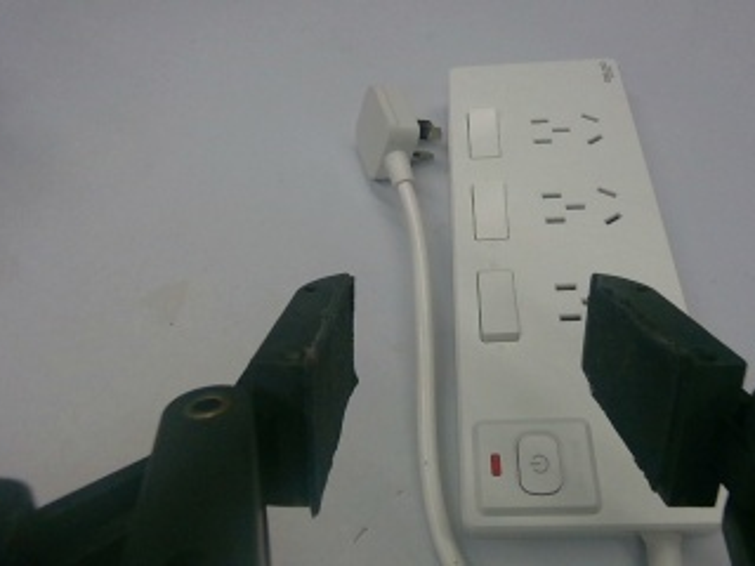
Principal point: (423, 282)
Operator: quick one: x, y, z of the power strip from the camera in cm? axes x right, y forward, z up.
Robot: (5.5, 21.4, 3.3)
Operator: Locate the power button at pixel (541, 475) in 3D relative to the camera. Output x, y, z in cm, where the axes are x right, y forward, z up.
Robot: (3.7, 16.1, -6.1)
